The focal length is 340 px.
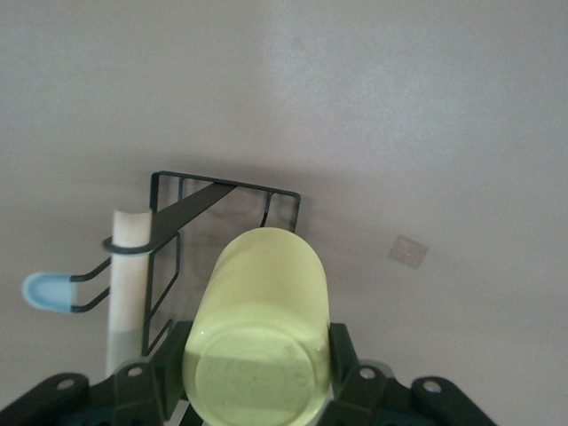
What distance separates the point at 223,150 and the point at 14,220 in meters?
0.219

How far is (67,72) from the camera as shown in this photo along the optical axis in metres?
0.295

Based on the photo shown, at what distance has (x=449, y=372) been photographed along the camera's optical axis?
0.327 metres

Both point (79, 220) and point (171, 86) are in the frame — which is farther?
point (79, 220)

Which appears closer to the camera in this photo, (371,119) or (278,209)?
(371,119)

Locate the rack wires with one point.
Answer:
(211, 194)

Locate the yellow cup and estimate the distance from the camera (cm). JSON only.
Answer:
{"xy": [261, 328], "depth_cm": 12.4}

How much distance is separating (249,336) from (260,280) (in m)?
0.028

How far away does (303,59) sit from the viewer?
0.278m

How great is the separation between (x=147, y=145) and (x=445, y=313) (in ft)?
1.017

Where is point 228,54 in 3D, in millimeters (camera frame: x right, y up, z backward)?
(-48, 132, -281)

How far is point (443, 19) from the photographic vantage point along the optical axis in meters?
0.263

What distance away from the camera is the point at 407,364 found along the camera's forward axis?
1.079 feet

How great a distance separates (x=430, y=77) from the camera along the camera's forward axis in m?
0.273

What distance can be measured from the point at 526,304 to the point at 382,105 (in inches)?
8.72

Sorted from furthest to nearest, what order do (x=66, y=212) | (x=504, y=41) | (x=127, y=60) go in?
(x=66, y=212) → (x=127, y=60) → (x=504, y=41)

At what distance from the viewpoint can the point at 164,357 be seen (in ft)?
0.409

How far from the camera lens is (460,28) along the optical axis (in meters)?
0.264

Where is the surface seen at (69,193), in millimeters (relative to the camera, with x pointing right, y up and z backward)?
(-202, 19, -318)
